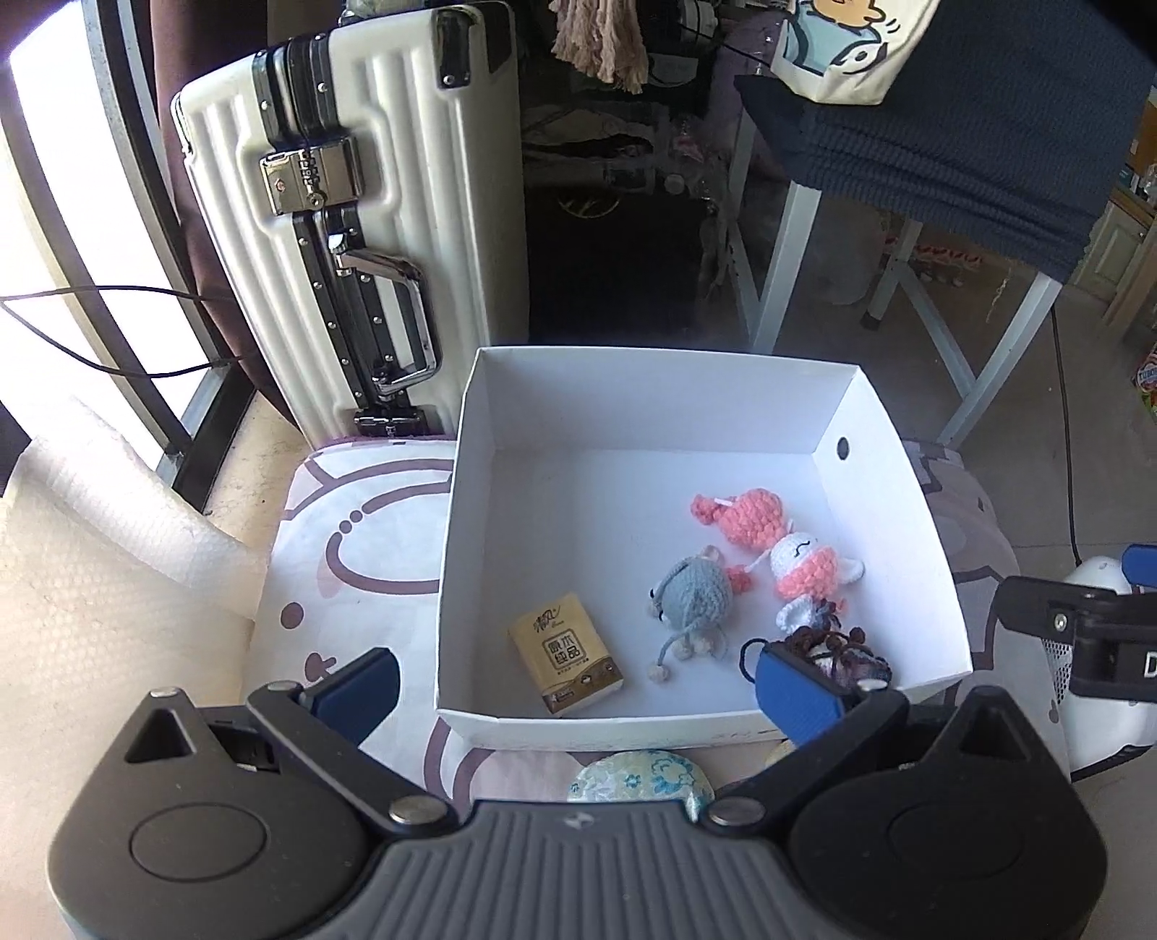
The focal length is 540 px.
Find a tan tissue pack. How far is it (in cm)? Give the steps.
Position in the image: (568, 651)
Endpoints: (540, 608), (588, 698)
Apparent size = √((588 - 540)² + (698 - 608)²) = 102 px
Physical size ≈ 6.8 cm
Distance = focal length · physical size / apparent size = 540 · 6.8 / 102 = 36.0 cm
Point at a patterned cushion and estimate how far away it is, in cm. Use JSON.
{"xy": [348, 549], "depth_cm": 42.1}
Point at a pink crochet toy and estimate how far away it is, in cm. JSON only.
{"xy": [749, 515], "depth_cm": 38.5}
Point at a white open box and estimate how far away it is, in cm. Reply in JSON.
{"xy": [651, 383], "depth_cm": 40.2}
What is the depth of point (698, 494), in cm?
43.2
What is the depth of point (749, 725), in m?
0.266
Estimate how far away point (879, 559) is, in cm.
36.7
